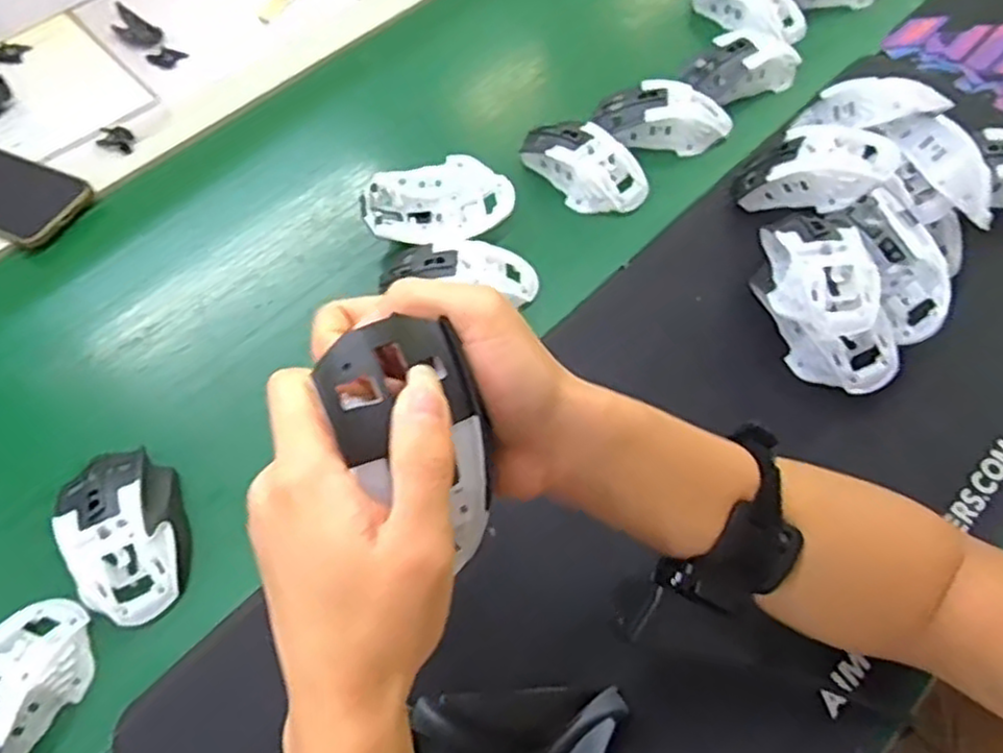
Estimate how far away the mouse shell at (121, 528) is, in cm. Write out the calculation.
Edges: (121, 452), (121, 626)
Physical size ≈ 10.8 cm
Size in the image = 626 - 452 = 174 px
Focal length ≈ 740 px
Distance from the camera = focal length * physical size / size in the image = 740 * 10.8 / 174 = 45.9 cm
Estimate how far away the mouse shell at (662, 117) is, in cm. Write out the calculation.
Edges: (600, 104), (732, 127)
Physical size ≈ 11.5 cm
Size in the image = sqrt((732 - 600)^2 + (127 - 104)^2) = 134 px
Distance from the camera = focal length * physical size / size in the image = 740 * 11.5 / 134 = 63.5 cm
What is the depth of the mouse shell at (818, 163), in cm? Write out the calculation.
Edges: (739, 175), (895, 175)
Physical size ≈ 11.5 cm
Size in the image = 895 - 739 = 156 px
Distance from the camera = focal length * physical size / size in the image = 740 * 11.5 / 156 = 54.6 cm
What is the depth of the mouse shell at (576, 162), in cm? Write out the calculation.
Edges: (542, 126), (632, 212)
Physical size ≈ 10.2 cm
Size in the image = sqrt((632 - 542)^2 + (212 - 126)^2) = 124 px
Distance from the camera = focal length * physical size / size in the image = 740 * 10.2 / 124 = 60.9 cm
